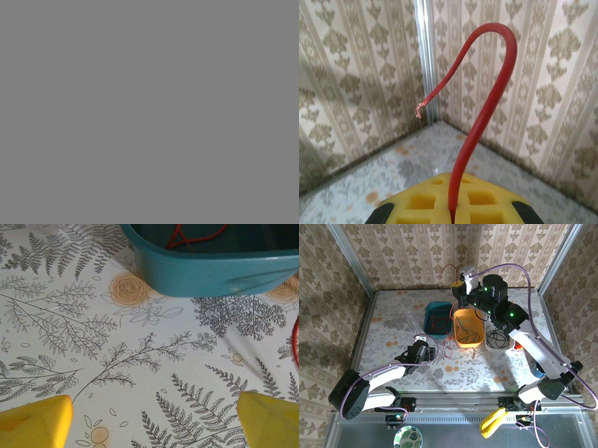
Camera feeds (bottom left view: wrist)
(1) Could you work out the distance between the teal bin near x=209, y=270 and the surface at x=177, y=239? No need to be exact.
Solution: 96 millimetres
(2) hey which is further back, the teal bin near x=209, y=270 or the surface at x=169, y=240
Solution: The surface at x=169, y=240
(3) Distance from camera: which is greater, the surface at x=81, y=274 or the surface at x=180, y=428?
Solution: The surface at x=81, y=274
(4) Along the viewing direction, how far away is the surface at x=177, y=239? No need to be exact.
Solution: 195 millimetres
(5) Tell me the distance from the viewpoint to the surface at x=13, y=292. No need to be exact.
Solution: 178 millimetres
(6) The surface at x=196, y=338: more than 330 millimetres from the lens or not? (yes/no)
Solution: No
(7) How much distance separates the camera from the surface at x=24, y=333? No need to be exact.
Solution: 163 millimetres
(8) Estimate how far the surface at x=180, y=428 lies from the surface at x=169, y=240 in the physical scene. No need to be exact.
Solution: 182 millimetres
